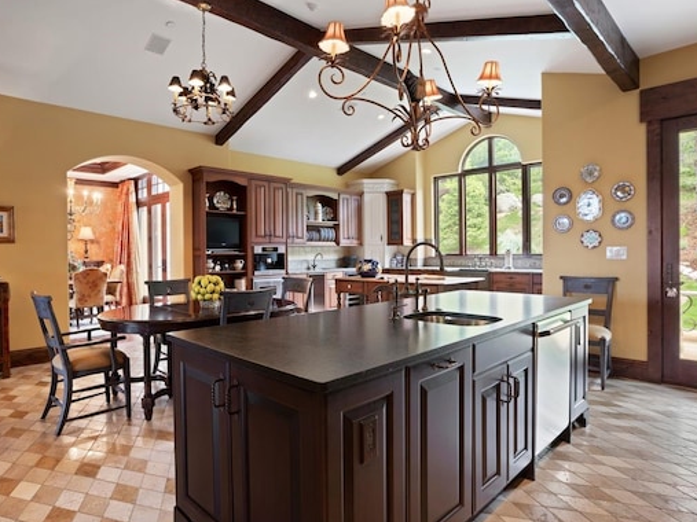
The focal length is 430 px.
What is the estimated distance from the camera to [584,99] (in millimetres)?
4598

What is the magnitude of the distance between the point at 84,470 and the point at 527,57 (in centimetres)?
532

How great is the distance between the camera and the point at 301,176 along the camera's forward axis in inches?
312

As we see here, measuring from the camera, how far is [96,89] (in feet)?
15.7

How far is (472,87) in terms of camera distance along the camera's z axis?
5989 mm

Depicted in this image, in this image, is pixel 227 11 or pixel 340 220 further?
pixel 340 220

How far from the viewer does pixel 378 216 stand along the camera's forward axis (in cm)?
858

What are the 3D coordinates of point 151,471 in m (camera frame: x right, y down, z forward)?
(-1.15, 1.23, 2.47)

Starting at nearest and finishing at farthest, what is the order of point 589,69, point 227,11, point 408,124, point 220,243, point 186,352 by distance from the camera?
point 186,352, point 408,124, point 227,11, point 589,69, point 220,243

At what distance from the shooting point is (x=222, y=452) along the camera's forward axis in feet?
5.27

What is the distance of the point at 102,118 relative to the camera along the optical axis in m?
5.22

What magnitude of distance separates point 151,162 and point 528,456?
5453mm

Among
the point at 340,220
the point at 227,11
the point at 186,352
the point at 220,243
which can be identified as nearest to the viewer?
the point at 186,352

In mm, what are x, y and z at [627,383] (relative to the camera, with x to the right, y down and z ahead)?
(2584, 1144, 4234)

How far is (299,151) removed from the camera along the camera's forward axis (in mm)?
7518

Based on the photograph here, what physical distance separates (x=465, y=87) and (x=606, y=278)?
3.12 meters

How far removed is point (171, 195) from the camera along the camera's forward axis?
6.26m

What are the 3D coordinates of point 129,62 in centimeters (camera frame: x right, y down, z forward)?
(-238, -216, 454)

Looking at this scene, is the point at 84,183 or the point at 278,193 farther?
the point at 84,183

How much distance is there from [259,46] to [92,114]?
2252 mm

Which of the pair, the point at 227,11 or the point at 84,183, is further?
the point at 84,183

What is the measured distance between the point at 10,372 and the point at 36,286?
0.99m

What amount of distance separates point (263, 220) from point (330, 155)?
2.11 m
